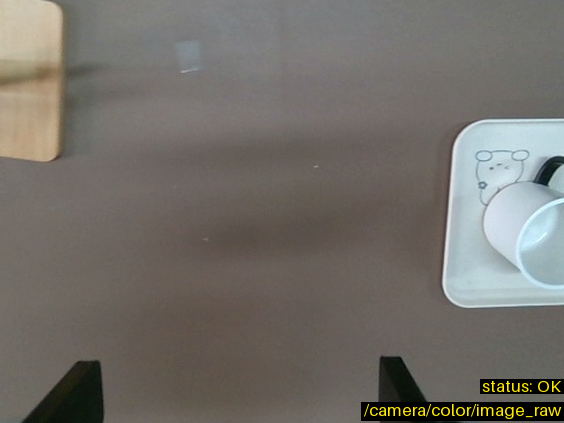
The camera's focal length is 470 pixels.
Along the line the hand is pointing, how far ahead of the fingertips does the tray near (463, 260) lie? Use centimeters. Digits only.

37.5

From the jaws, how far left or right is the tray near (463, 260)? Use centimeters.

right: 23.0

